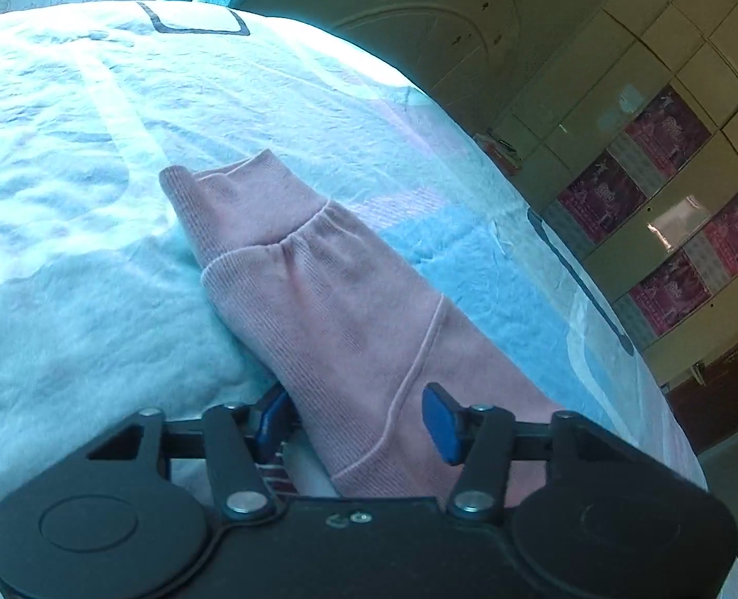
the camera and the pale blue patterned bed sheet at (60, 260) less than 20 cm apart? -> yes
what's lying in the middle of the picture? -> a pink sleeve or trouser leg with a cuff
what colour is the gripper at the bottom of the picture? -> it's mostly black, with blue on the fingertips.
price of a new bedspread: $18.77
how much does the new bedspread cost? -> $18.77
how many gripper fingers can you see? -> there are two gripper fingers.
